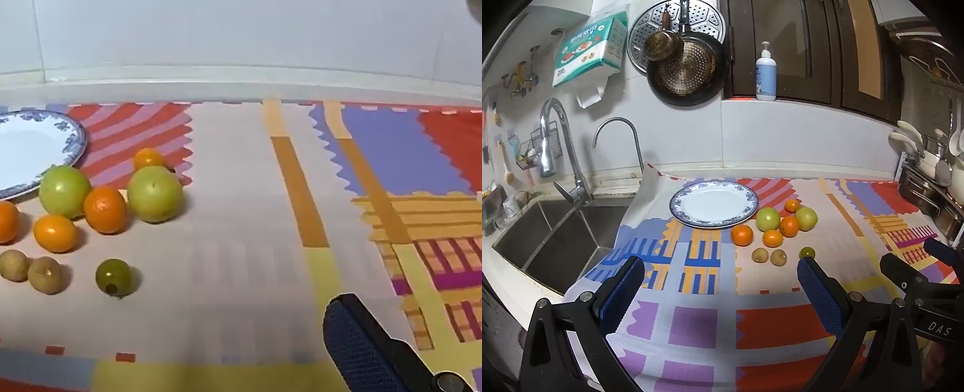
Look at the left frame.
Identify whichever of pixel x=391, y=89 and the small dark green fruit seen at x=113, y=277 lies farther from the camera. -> pixel x=391, y=89
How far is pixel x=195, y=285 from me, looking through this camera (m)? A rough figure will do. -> 0.31 meters
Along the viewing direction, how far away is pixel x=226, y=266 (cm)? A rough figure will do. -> 32 centimeters
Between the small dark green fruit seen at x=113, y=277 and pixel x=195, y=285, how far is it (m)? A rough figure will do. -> 0.06 meters
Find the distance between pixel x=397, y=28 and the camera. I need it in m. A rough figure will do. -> 0.52 meters
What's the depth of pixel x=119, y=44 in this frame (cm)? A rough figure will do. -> 50 centimeters
